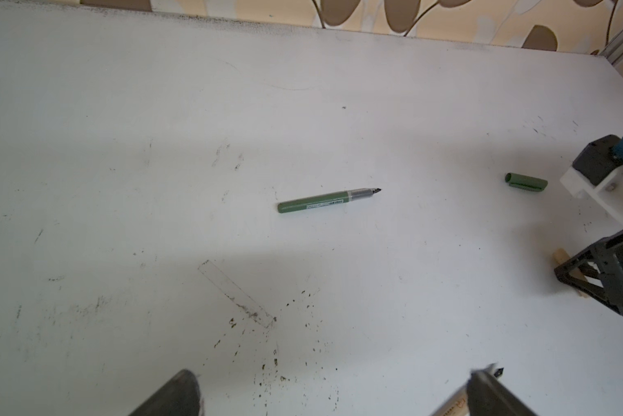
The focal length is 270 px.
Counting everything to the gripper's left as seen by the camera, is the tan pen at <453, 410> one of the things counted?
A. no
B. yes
A.

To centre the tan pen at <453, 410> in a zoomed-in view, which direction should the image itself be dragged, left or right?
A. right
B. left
B.

